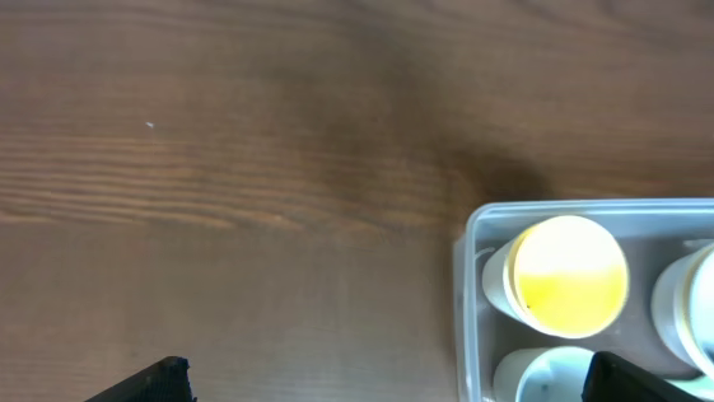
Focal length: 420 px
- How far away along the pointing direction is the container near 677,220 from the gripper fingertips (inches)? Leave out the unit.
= 8.4
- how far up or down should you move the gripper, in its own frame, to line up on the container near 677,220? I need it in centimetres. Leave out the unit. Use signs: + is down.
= +5.9
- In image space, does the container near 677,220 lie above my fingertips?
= yes
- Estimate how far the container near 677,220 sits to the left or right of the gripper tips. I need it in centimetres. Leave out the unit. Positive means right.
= +22.7
